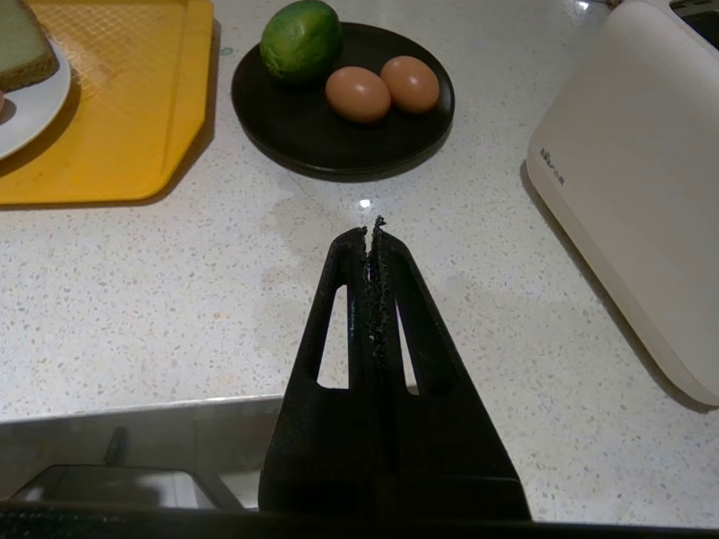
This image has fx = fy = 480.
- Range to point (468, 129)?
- 0.458 m
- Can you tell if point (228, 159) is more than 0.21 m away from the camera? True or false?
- true
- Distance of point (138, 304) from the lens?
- 0.330 m
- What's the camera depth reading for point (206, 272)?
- 0.349 m
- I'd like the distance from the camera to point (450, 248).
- 0.388 m
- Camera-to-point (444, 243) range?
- 0.390 m
